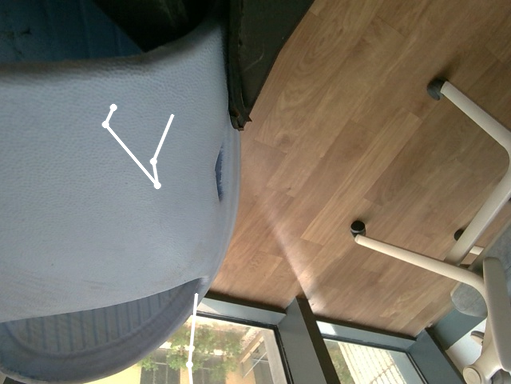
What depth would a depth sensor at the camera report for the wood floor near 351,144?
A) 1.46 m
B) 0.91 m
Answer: B
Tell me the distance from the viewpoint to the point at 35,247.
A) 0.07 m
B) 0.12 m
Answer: A
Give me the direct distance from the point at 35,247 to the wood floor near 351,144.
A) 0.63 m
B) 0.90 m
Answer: B
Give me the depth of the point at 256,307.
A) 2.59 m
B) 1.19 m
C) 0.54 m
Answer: B
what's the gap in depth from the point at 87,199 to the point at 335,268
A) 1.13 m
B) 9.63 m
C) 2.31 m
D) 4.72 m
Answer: A
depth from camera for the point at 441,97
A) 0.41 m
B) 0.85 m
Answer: B
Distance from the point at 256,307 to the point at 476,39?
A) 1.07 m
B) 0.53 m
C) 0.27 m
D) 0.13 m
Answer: A
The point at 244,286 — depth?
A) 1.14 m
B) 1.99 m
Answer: A
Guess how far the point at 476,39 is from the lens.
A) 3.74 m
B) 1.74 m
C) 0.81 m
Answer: C
